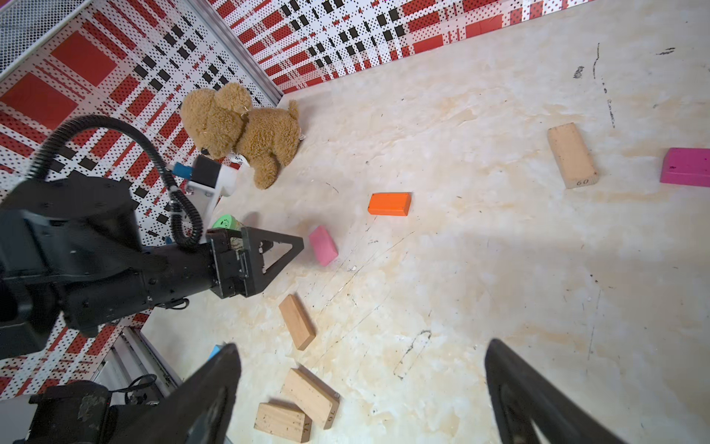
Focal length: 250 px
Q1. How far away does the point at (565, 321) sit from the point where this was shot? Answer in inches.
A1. 8.7 in.

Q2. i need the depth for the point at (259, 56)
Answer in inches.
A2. 29.2 in.

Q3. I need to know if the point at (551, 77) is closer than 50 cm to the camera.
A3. Yes.

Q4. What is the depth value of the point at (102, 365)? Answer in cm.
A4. 55.7 cm.

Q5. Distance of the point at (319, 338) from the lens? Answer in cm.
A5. 33.3 cm.

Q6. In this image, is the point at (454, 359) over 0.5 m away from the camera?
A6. No.

